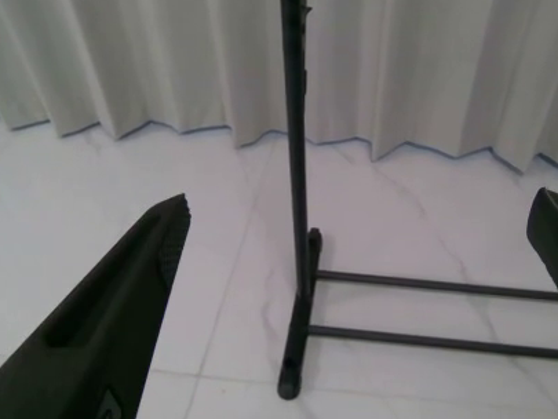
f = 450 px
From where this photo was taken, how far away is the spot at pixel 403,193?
46.8 in
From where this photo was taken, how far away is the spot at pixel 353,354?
33.3 in
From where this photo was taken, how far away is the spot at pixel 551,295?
35.3 in
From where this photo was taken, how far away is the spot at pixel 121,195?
48.7 in
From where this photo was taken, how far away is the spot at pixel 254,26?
46.3 in
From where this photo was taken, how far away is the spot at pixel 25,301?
39.2 in
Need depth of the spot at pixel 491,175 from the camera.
48.6 in
